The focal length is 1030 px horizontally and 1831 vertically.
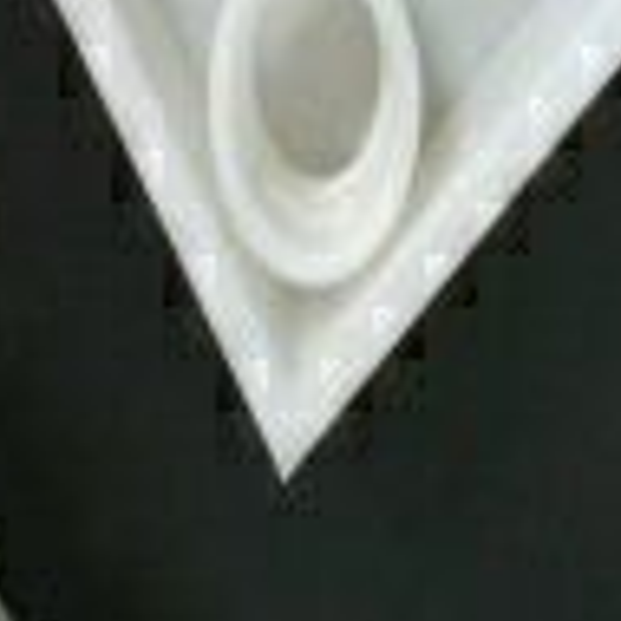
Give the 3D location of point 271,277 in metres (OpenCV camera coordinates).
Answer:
(-0.007, -0.003, 0.190)

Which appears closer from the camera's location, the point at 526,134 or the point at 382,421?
the point at 526,134

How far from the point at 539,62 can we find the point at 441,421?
1.97 inches

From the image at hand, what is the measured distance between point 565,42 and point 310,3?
48 millimetres

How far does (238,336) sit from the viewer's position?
0.177 m

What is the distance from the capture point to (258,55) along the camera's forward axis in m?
0.191

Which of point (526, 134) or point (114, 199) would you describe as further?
point (114, 199)

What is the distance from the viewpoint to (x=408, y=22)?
17.7cm

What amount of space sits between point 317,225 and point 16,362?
62mm

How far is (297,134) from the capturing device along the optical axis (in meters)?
0.193

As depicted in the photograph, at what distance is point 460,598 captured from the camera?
0.210 meters

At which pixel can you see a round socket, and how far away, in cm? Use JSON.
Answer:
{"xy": [317, 68], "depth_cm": 19.1}

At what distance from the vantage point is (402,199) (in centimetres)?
18.2

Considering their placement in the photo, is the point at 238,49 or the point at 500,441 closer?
the point at 238,49

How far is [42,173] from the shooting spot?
19.6cm

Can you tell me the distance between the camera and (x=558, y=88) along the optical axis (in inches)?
6.53

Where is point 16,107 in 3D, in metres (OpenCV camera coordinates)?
(-0.054, -0.021, 0.194)

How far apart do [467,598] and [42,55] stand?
0.335 ft
